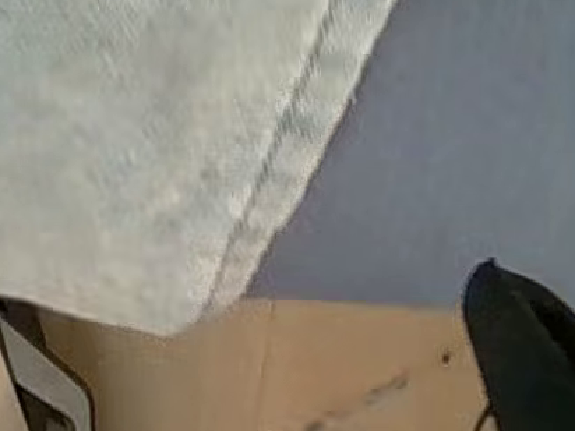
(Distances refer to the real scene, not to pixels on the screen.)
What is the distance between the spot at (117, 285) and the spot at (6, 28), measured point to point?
~7.6 centimetres

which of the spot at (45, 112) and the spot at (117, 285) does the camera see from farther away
the spot at (117, 285)

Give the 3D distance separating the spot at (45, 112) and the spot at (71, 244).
~4.0 centimetres

